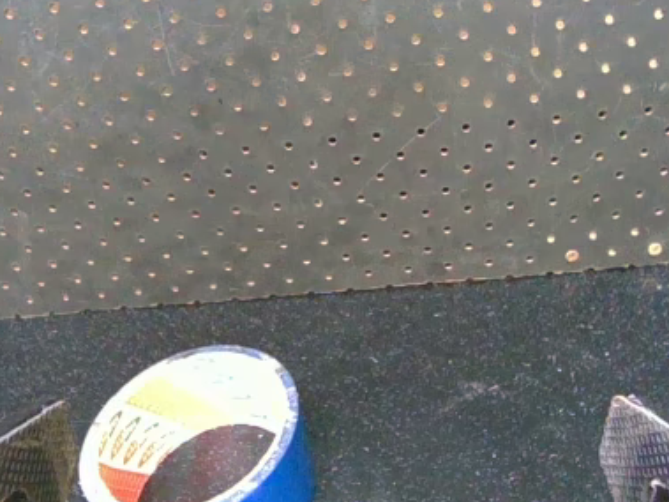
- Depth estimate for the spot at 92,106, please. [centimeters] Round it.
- Approx. 33 centimeters
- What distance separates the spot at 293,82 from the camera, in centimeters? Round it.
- Approx. 32 centimeters
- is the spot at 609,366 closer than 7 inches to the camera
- No
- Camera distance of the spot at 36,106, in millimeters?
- Approx. 336 millimeters
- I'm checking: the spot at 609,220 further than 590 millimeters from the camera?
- No
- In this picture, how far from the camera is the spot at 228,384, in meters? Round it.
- Approx. 0.28 meters
